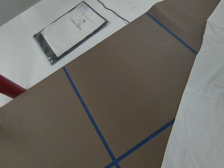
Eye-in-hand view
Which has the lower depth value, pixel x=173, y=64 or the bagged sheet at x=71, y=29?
pixel x=173, y=64
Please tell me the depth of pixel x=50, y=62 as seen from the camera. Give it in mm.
815 mm
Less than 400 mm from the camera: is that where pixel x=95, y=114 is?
nope
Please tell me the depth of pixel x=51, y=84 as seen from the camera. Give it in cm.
61.8 cm
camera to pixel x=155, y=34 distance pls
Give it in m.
0.604 m
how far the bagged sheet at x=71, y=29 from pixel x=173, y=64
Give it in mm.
590 mm
